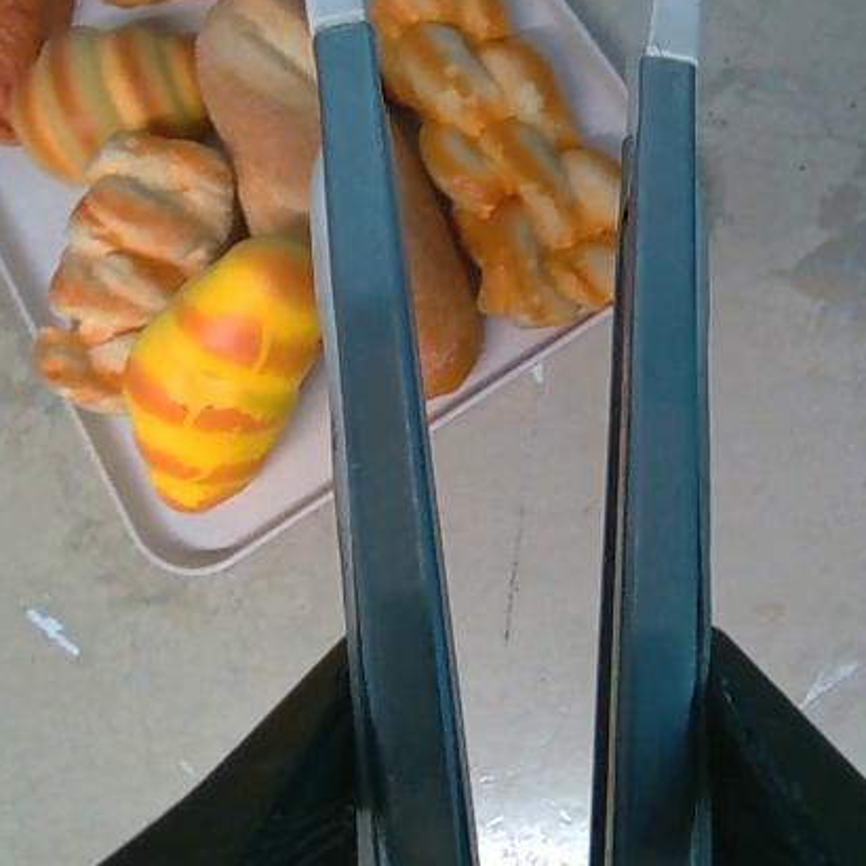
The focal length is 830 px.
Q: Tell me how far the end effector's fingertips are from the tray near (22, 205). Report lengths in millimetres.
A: Close to 390 mm.
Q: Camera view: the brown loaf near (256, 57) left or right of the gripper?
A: The brown loaf near (256, 57)? left.
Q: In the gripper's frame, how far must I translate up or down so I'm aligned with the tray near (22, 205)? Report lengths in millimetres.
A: The up/down move of the end effector in its own frame that lines it up with the tray near (22, 205) is 28 mm down.
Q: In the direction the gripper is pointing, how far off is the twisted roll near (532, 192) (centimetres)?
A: 23.6 cm in the pointing direction.
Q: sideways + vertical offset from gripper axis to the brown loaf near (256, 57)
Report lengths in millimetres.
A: The gripper should go 106 mm left and 40 mm up.
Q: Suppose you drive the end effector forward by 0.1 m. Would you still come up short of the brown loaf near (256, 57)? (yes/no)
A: Yes
